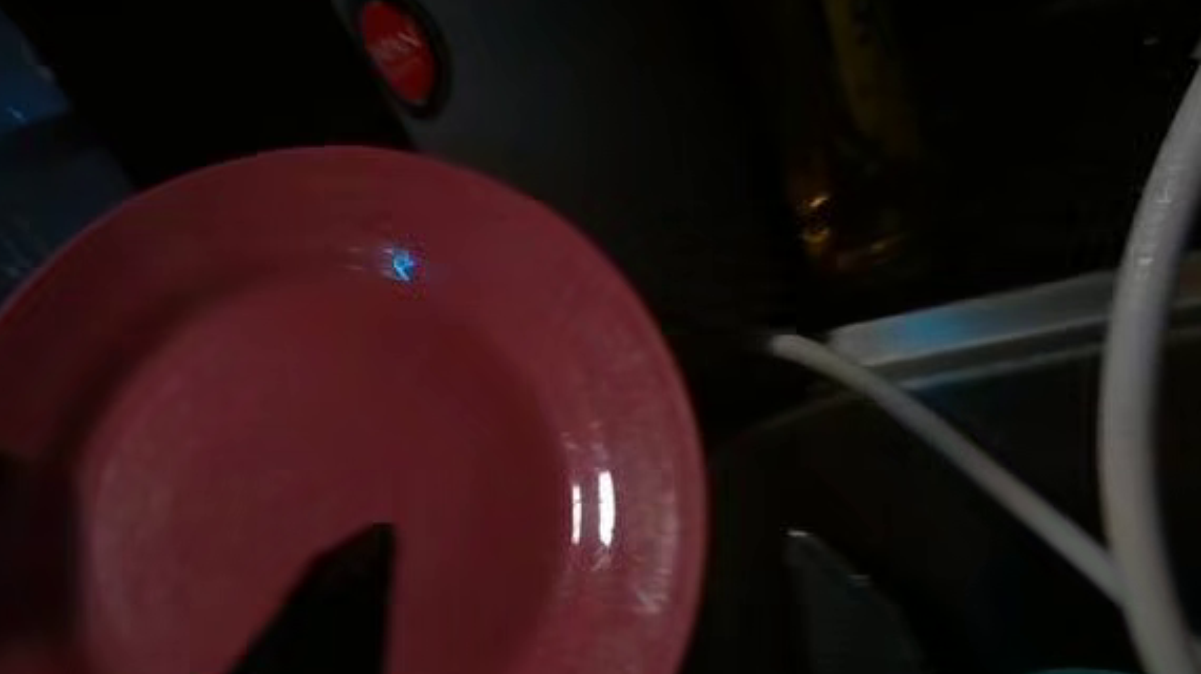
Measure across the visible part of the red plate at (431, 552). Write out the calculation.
True span ≈ 18.3 cm
Opposite edges: (11, 505), (697, 582)
Span in the image = sqrt((697 - 11)^2 + (582 - 505)^2) = 690 px
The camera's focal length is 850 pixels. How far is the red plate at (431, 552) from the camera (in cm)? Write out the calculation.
Distance = focal length * true span / span in the image = 850 * 18.3 / 690 = 22.5 cm
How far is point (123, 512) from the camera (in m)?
0.232
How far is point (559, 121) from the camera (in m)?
0.298
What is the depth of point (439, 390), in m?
0.236
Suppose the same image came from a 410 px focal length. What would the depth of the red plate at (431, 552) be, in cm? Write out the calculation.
Distance = focal length * true span / span in the image = 410 * 18.3 / 690 = 10.9 cm
